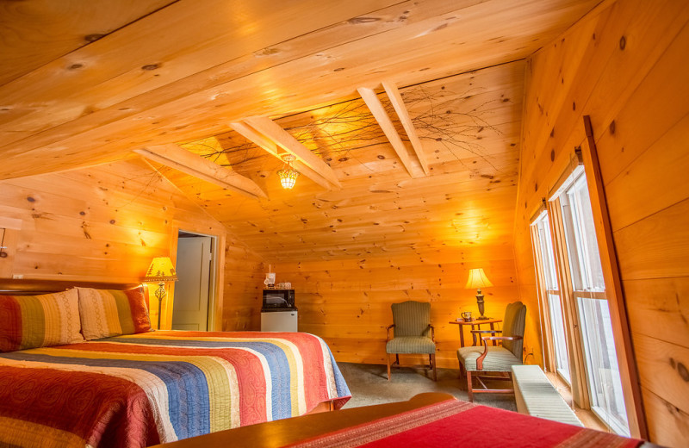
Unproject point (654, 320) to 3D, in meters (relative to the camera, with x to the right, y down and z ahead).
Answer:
(0.90, 0.28, 1.02)

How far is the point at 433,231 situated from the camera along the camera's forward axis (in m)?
4.49

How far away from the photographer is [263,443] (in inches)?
24.2

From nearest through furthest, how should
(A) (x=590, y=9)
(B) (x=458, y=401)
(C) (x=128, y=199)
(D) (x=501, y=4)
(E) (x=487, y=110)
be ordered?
(B) (x=458, y=401) → (D) (x=501, y=4) → (A) (x=590, y=9) → (E) (x=487, y=110) → (C) (x=128, y=199)

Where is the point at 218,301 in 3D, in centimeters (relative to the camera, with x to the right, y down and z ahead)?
(-174, 108, 486)

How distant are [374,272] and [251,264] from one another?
1982mm

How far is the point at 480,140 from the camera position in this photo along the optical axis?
3.25 meters

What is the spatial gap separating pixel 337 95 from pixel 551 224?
5.10ft

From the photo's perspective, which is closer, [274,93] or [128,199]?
[274,93]

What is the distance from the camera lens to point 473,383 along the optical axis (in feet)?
12.7

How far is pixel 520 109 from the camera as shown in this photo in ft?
9.59

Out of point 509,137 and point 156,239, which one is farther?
point 156,239

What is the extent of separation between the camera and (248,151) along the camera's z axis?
3.91m

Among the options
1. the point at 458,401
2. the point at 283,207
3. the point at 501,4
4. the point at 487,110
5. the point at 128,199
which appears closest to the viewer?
the point at 458,401

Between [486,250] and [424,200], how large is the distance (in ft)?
4.29

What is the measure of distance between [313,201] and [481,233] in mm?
2156

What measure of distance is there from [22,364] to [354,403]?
2.56 m

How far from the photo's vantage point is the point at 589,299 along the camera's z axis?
183cm

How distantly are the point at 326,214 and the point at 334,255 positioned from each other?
3.42 ft

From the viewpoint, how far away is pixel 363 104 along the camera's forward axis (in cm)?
313

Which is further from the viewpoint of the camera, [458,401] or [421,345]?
[421,345]

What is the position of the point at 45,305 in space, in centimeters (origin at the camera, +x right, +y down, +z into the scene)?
(-210, 57, 246)

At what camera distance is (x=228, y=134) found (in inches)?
146
